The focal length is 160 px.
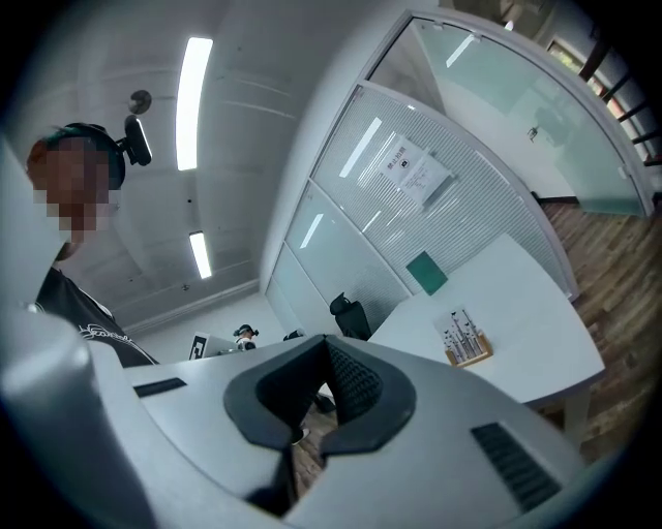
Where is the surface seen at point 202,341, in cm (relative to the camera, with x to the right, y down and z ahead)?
(-17.7, 11.3, 16.8)

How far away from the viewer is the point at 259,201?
106.43 inches

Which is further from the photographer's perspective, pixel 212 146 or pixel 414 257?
pixel 212 146

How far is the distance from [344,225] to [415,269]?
83.7 cm

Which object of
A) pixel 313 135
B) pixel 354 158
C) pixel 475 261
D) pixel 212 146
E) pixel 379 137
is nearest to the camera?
pixel 475 261

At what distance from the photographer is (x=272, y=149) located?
199.9 cm

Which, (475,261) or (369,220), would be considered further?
(369,220)

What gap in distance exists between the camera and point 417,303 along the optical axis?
98.9 cm

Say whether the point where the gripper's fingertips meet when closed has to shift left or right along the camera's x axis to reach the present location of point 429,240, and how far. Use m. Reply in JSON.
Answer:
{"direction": "right", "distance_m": 0.756}

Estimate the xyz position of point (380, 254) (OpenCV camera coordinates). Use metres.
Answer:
(0.459, -0.057, 1.371)

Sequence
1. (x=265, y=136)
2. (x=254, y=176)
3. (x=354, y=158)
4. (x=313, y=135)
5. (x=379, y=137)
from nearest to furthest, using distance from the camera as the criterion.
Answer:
(x=379, y=137)
(x=354, y=158)
(x=313, y=135)
(x=265, y=136)
(x=254, y=176)

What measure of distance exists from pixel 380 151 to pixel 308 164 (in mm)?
882

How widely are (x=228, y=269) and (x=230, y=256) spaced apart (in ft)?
1.282

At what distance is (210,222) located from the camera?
2519mm

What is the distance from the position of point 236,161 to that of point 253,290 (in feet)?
10.152

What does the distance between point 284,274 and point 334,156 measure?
6.703ft

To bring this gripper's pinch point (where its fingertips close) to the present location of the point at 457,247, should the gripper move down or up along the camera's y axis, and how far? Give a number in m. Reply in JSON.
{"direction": "up", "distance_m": 0.147}

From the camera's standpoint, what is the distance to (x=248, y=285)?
11.951ft

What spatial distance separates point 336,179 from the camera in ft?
4.775

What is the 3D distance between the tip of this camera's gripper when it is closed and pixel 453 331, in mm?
374

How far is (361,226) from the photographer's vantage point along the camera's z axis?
1427mm

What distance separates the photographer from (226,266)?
11.586 ft

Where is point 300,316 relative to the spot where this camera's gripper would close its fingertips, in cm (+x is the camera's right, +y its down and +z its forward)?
(-52.9, 98.7, 267.7)

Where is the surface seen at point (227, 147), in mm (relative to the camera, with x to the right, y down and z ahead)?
(-1532, -1708, 1780)

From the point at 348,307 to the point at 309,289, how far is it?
3.043ft

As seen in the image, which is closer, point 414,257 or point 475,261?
point 475,261

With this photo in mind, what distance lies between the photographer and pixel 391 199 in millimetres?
1155
